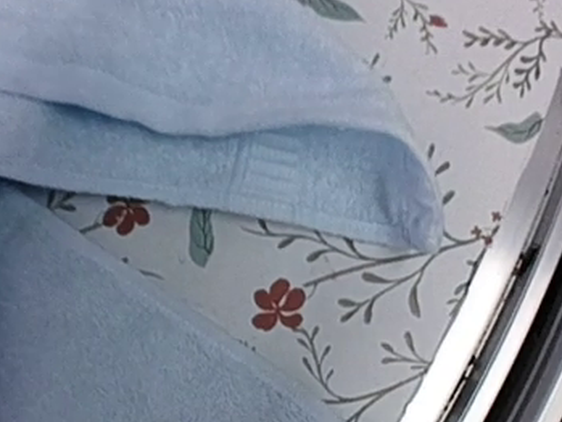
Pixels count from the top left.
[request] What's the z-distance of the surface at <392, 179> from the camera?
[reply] 185 millimeters, roughly.
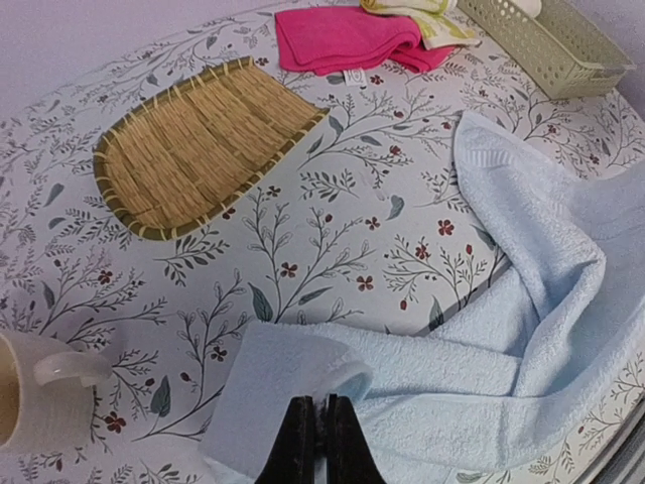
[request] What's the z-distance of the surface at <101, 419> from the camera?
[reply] 214 millimeters, roughly.
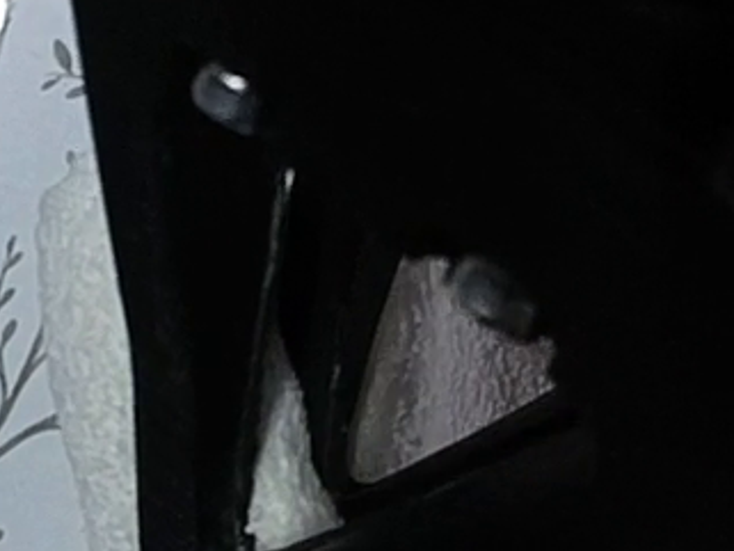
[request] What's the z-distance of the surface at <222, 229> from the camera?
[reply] 63 millimeters, roughly.
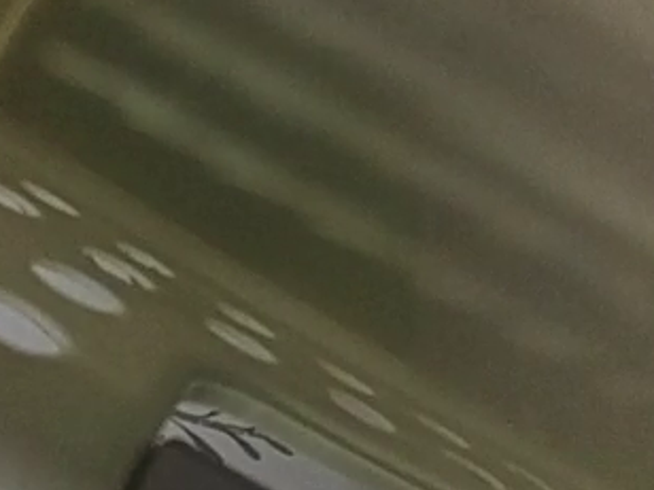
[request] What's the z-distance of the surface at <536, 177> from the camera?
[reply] 116 millimeters, roughly.
